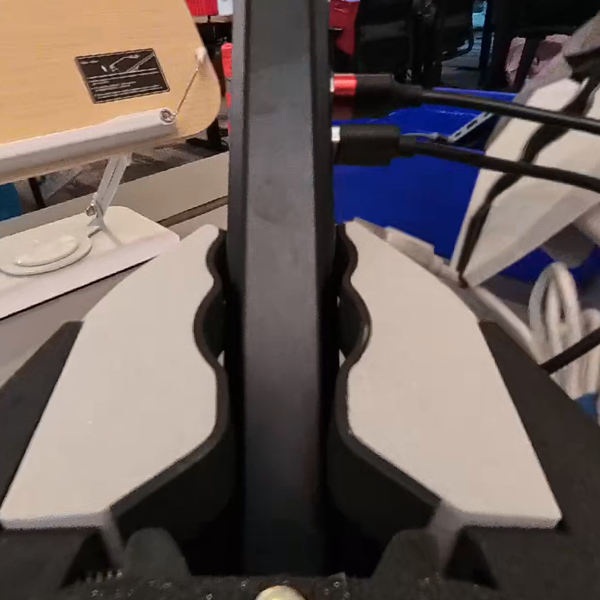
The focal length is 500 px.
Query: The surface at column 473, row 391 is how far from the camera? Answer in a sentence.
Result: The surface at column 473, row 391 lies at roughly 8.1 cm from the camera.
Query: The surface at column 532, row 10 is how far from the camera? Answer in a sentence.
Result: The surface at column 532, row 10 lies at roughly 179.7 cm from the camera.
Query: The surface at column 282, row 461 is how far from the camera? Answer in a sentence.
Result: The surface at column 282, row 461 lies at roughly 9.8 cm from the camera.
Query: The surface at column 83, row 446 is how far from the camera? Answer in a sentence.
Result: The surface at column 83, row 446 lies at roughly 7.1 cm from the camera.
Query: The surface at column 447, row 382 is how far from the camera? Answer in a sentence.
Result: The surface at column 447, row 382 lies at roughly 8.2 cm from the camera.
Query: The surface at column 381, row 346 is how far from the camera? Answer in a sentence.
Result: The surface at column 381, row 346 lies at roughly 8.8 cm from the camera.
